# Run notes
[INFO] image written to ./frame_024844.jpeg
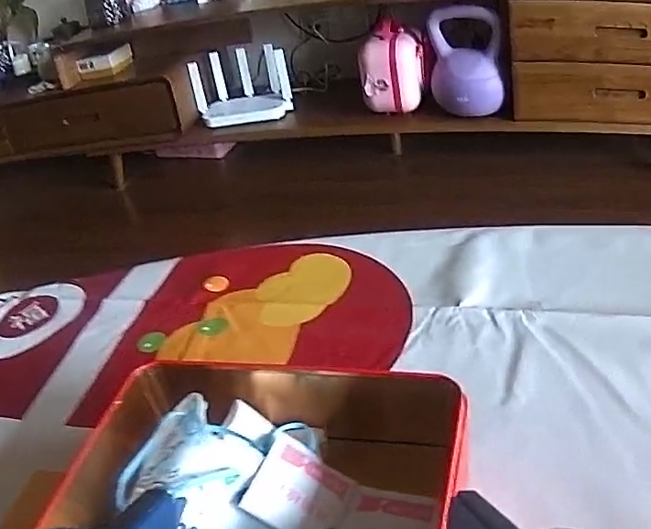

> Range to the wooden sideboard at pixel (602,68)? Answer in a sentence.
It's 1.42 m away.
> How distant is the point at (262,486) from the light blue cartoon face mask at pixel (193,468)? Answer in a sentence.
My estimate is 0.04 m.
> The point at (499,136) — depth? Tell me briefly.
Approximately 1.81 m.
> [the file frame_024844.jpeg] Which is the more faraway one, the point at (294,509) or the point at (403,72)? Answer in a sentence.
The point at (403,72) is farther.
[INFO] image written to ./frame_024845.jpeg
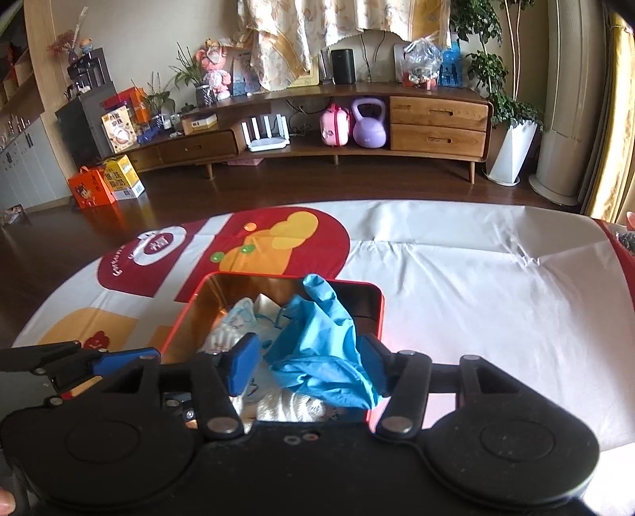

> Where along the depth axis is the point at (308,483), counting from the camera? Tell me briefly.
Close to 0.04 m.
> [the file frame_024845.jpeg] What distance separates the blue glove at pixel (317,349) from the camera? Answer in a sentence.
I'd estimate 0.20 m.
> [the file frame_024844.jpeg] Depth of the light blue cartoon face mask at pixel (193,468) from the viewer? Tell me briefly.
0.32 m, roughly.
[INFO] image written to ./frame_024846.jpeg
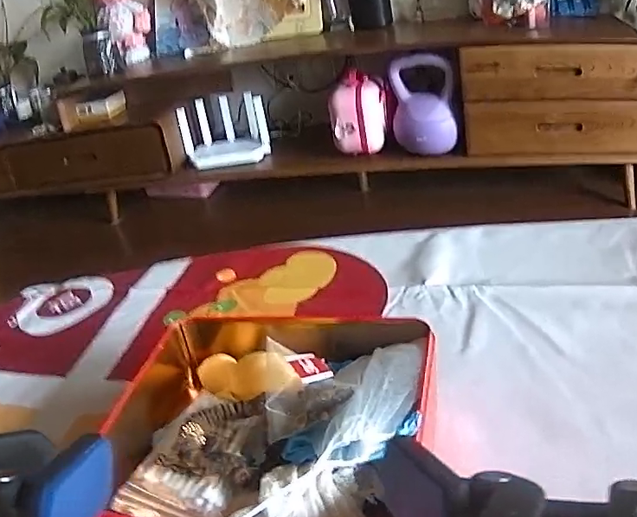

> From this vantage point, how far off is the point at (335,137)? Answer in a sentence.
Its depth is about 1.75 m.
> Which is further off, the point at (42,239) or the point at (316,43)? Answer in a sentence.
That would be the point at (42,239).
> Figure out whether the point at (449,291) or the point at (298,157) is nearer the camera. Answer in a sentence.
The point at (449,291) is closer.
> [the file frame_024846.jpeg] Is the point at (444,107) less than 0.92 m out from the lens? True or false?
false
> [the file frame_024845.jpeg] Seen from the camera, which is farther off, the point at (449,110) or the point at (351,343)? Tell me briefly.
The point at (449,110), by depth.
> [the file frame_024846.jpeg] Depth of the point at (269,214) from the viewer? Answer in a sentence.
It's 1.90 m away.
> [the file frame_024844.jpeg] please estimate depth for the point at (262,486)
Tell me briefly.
0.31 m, roughly.
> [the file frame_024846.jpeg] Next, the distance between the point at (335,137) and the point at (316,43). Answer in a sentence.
It's about 0.27 m.
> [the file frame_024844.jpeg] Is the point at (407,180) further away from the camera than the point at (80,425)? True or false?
true
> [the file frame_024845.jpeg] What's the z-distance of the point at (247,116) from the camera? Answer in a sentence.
It's roughly 1.55 m from the lens.
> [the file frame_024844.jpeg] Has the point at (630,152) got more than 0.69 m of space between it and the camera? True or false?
true
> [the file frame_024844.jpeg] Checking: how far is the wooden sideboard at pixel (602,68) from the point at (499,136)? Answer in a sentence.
They're about 0.43 m apart.
